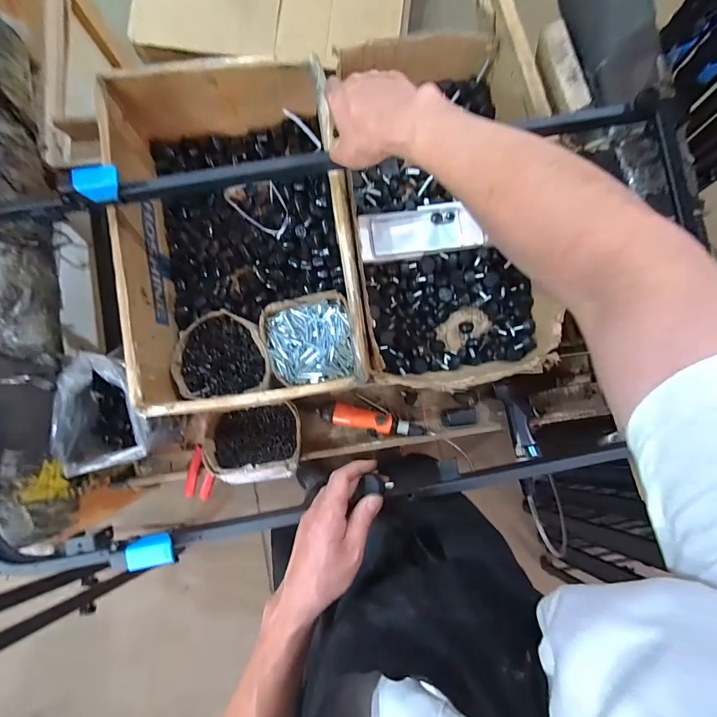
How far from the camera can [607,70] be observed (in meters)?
0.589

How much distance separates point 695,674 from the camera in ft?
0.473

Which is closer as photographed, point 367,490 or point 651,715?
point 651,715

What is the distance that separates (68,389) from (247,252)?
1.209 ft

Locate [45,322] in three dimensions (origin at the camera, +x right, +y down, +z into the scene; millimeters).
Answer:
(-478, -54, 563)

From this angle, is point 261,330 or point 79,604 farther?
point 79,604

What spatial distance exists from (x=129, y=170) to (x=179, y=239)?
12.7cm

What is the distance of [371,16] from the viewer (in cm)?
136.1

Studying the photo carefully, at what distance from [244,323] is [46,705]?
65.71 inches

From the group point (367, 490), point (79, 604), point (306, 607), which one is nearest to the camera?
point (306, 607)

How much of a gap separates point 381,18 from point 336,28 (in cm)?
16.9

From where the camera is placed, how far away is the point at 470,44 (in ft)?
2.077

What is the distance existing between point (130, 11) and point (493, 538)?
2103 mm

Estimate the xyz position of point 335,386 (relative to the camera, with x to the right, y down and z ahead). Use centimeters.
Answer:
(-3.3, 4.2, 54.3)

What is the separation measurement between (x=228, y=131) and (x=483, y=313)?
1.954 ft

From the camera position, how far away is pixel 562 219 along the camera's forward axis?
26.1cm

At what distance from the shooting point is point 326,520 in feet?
1.277

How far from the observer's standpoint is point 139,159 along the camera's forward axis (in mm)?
642

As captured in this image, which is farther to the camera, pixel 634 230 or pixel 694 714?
pixel 634 230

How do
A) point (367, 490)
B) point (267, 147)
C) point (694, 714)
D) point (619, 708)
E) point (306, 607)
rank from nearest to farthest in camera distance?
point (694, 714), point (619, 708), point (306, 607), point (367, 490), point (267, 147)

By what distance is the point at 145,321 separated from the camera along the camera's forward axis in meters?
0.577

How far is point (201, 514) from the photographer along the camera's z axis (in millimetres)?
1220

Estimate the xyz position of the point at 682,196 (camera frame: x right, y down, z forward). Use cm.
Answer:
(46.3, -23.1, 52.8)
